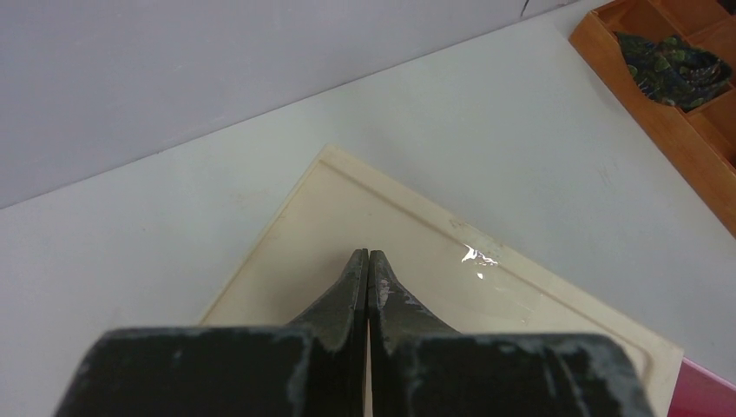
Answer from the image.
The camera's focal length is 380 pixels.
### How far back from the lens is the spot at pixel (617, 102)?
481 mm

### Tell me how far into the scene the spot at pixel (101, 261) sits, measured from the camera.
364 mm

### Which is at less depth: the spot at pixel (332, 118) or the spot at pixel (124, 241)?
the spot at pixel (124, 241)

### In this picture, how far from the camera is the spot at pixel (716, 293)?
411 mm

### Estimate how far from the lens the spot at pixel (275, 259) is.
156 mm

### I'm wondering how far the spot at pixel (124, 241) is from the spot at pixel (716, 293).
631 mm

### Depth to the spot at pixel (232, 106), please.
400 mm

